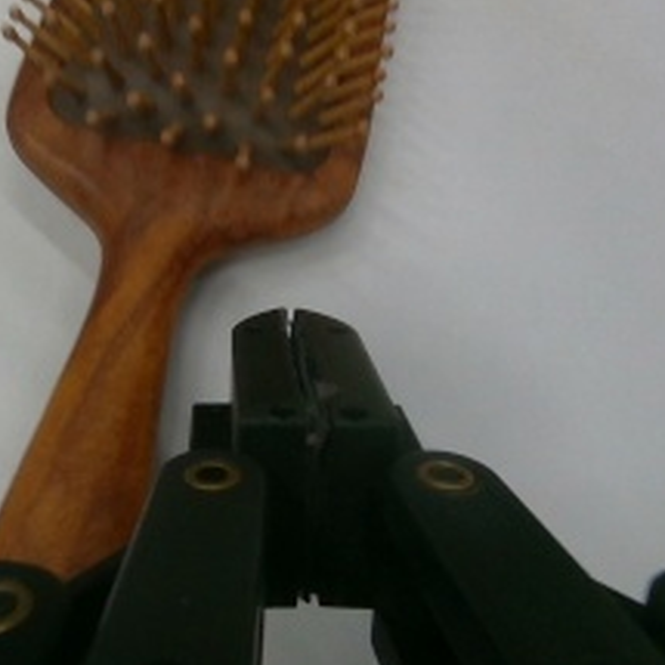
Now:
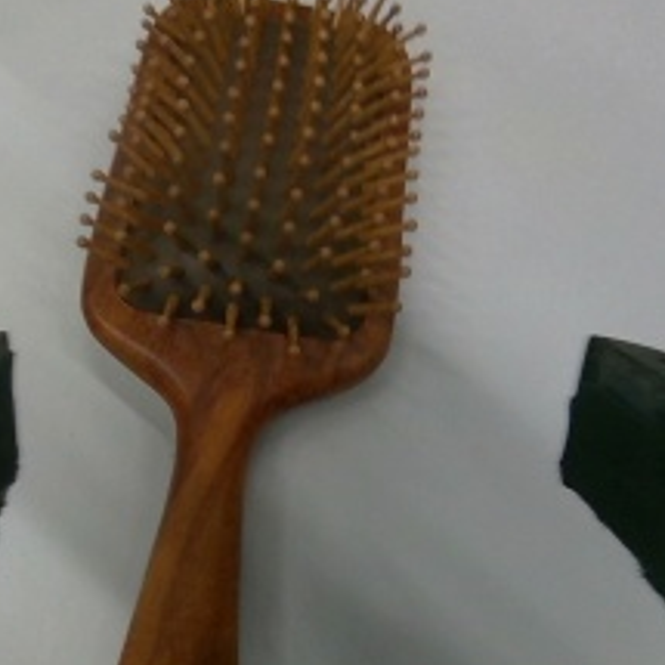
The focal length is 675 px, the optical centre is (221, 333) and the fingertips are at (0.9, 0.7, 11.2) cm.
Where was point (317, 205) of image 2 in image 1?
[274, 24]
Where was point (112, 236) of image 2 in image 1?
[52, 42]
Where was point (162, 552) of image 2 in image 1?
[68, 380]
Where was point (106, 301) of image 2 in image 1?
[34, 112]
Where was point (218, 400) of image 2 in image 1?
[151, 224]
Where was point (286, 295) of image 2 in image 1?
[239, 121]
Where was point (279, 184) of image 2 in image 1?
[233, 3]
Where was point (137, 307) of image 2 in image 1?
[68, 122]
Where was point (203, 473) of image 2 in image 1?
[126, 298]
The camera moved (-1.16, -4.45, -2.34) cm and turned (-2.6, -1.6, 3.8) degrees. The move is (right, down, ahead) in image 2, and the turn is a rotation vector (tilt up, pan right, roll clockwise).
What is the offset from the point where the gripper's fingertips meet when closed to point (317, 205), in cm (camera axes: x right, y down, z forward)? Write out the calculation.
In image 1: (274, 24)
Lens distortion: small
Corrected for the turn = (274, 24) rotated by (2.6, 1.6, -3.8) degrees = (272, -18)
Disparity in y = -18 − 205 = -223 px
Pixels from centre = -18 − 333 = -351 px
Depth = (focal length × move down − pixels from centre × move ahead) / disparity = (675 × (-4.45) − (-351) × (-2.34)) / (-223) = (-3003.75 − 821.34) / (-223) = -3825.09 / (-223) = 17.2 cm
Right of the camera = (x − centre x) × depth / focal length = (317 − 221) × 17.2 / 675 = 2.4 cm
Down from the camera = (y − centre y) × depth / focal length = (205 − 333) × 17.2 / 675 = -3.3 cm
Offset = (right, down, depth) − fingertips = (2.4, -3.3, 17.2) − (0.9, 0.7, 11.2) = (1.5, -4.0, 6.0) cm
Between the fingers? no
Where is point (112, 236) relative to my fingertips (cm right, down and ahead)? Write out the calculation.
In image 1: (52, 42)
Lens distortion: small
Corrected for the turn = (52, 42) rotated by (2.6, 1.6, -3.8) degrees = (49, 19)
Disparity in y = 19 − 236 = -217 px
Pixels from centre = 19 − 333 = -314 px
Depth = (focal length × move down − pixels from centre × move ahead) / disparity = (675 × (-4.45) − (-314) × (-2.34)) / (-217) = (-3003.75 − 734.76) / (-217) = -3738.51 / (-217) = 17.2 cm
Right of the camera = (x − centre x) × depth / focal length = (112 − 221) × 17.2 / 675 = -2.8 cm
Down from the camera = (y − centre y) × depth / focal length = (236 − 333) × 17.2 / 675 = -2.5 cm
Offset = (right, down, depth) − fingertips = (-2.8, -2.5, 17.2) − (0.9, 0.7, 11.2) = (-3.7, -3.2, 6.0) cm
Between the fingers? no
